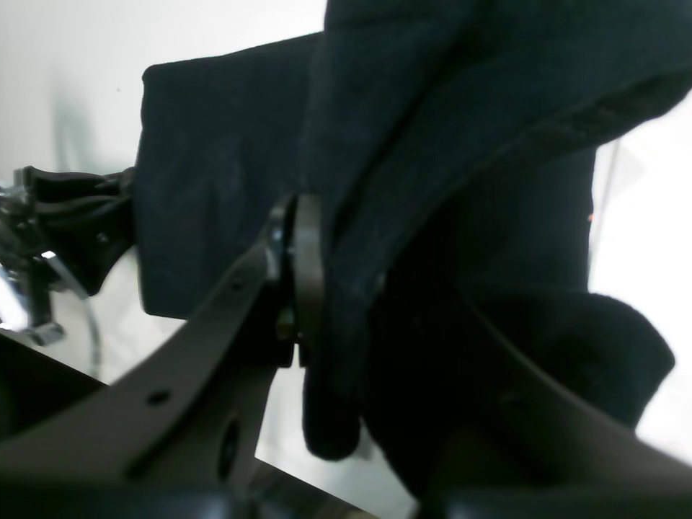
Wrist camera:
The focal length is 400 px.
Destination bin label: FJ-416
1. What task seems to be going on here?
Robot grippers seem to be lifting or folding a piece of black fabric.
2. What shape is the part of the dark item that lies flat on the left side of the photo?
It looks roughly rectangular, with fairly straight edges.
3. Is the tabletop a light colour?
Yes, it is white.
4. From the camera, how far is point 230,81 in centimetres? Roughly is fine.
24cm.
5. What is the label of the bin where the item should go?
FJ-416
